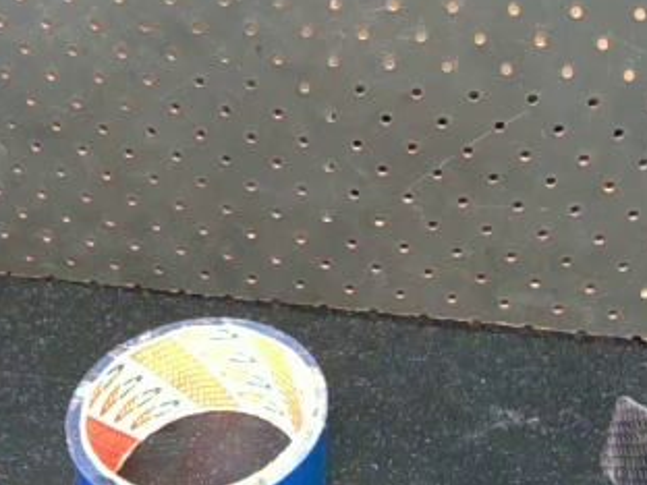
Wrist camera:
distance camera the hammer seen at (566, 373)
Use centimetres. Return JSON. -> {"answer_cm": null}
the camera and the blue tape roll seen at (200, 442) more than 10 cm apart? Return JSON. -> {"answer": true}
